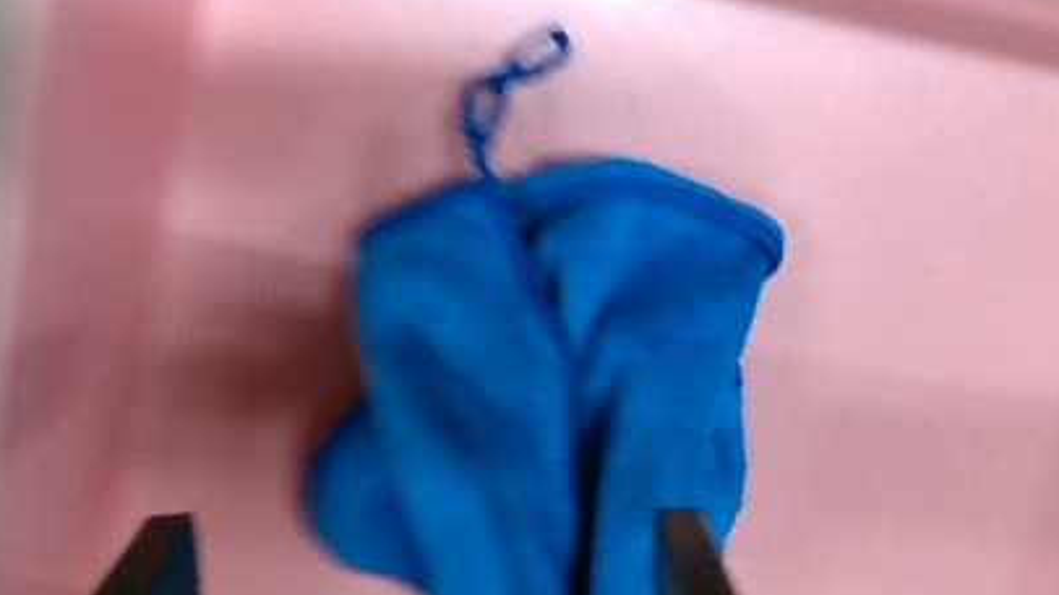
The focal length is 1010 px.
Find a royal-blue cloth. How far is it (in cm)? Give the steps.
Position in the image: (564, 416)
Opposite edges: (361, 354), (745, 434)
Apparent size = √((745 - 361)² + (434 - 354)²) = 392 px
True size ≈ 10.5 cm
Depth = focal length · true size / apparent size = 1010 · 10.5 / 392 = 27.1 cm
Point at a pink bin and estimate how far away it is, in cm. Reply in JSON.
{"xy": [92, 71], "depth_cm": 21.2}
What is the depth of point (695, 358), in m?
0.26
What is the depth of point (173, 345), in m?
0.29
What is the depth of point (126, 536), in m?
0.30
